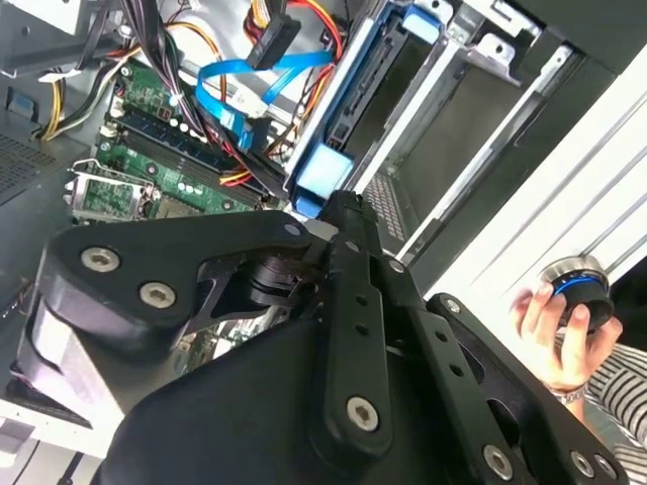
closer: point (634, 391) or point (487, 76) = Point (487, 76)
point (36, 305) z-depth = 6.8 cm
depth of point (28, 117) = 35.2 cm
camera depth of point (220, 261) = 9.0 cm
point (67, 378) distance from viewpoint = 6.8 cm
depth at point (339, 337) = 7.6 cm
